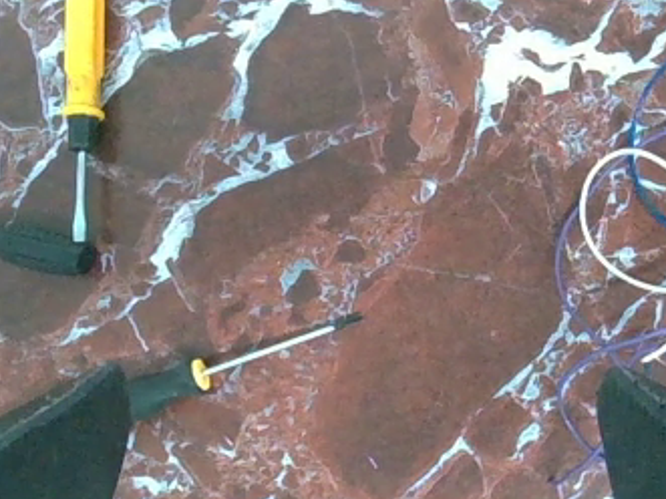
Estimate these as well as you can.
Is the spot at pixel [151, 77] at a shallower depth than the spot at pixel [650, 493]?
No.

Tell me the distance between the spot at pixel [151, 77] and the spot at pixel [528, 31]. Use a full sentence.
Between the spot at pixel [151, 77] and the spot at pixel [528, 31], the distance is 17.7 centimetres.

please estimate depth for the spot at pixel [528, 31]
Use a full sentence.
As far as I can tell, the spot at pixel [528, 31] is 34.1 centimetres from the camera.

how far away is the spot at pixel [186, 198] from the camera in this shot
Use a full sentence.
The distance between the lens and the spot at pixel [186, 198] is 37.2 centimetres.

